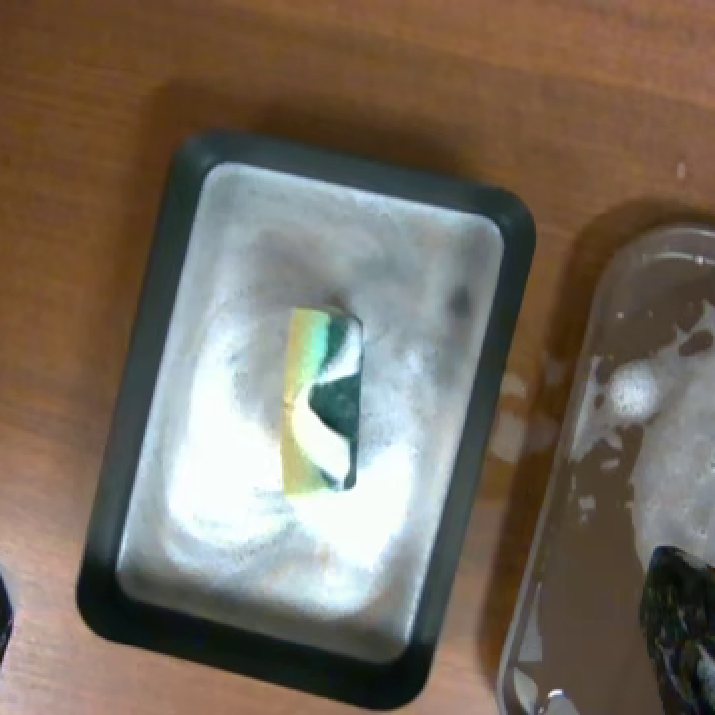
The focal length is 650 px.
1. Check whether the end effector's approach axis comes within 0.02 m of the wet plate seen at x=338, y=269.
No.
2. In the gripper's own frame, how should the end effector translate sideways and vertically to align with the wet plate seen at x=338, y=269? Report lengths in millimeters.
5 to the right; 41 down
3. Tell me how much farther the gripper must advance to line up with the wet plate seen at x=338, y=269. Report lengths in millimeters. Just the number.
273
